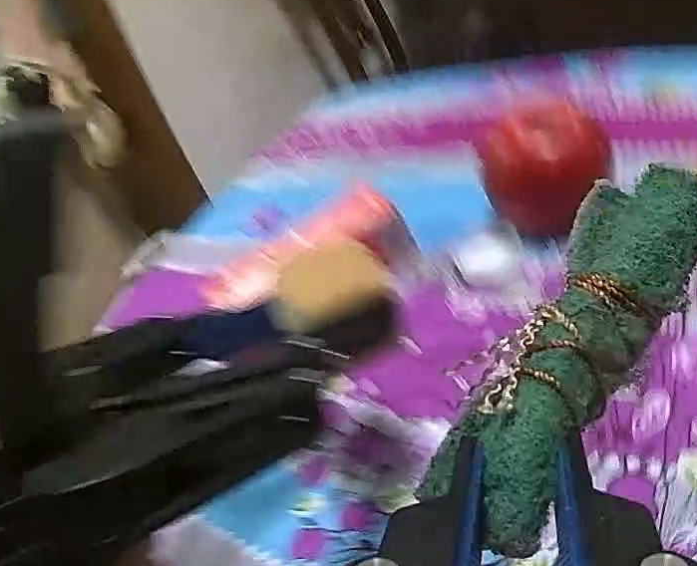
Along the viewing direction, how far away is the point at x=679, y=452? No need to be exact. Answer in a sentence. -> The estimated depth of the point at x=679, y=452 from the camera is 0.21 meters.
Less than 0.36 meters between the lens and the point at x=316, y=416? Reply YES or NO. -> YES
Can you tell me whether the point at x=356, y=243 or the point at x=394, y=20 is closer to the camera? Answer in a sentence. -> Depth-wise, of the point at x=356, y=243 and the point at x=394, y=20, the nearer is the point at x=356, y=243.
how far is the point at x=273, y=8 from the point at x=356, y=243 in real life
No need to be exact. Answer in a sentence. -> In the real scene, the point at x=356, y=243 and the point at x=273, y=8 are separated by 1.75 meters, point to point.
